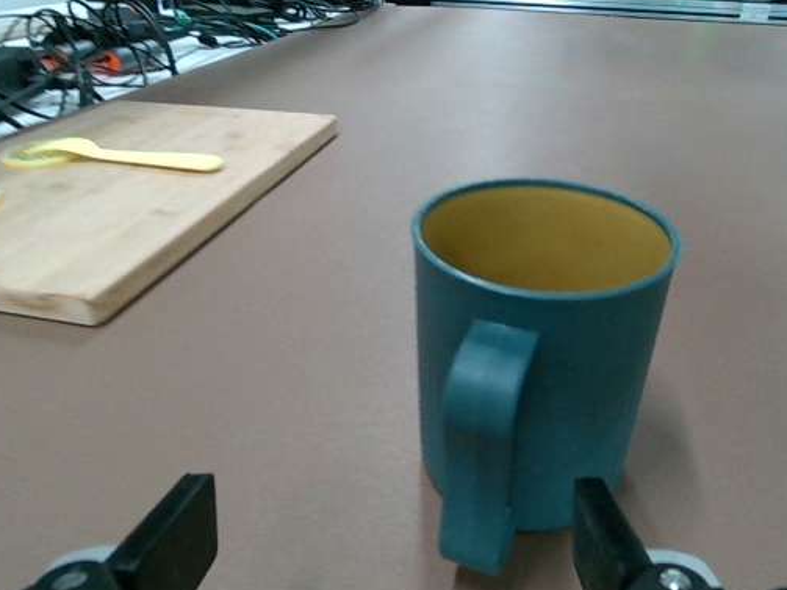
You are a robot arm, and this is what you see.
Question: How long is it, the cup?
A. 55mm
B. 113mm
Answer: B

Question: gripper aperture needed for the cup?
A. 213mm
B. 121mm
C. 39mm
D. 68mm
Answer: D

Question: How far into the scene is the cup, counting from the camera?
A. 102mm
B. 483mm
C. 47mm
D. 222mm
Answer: D

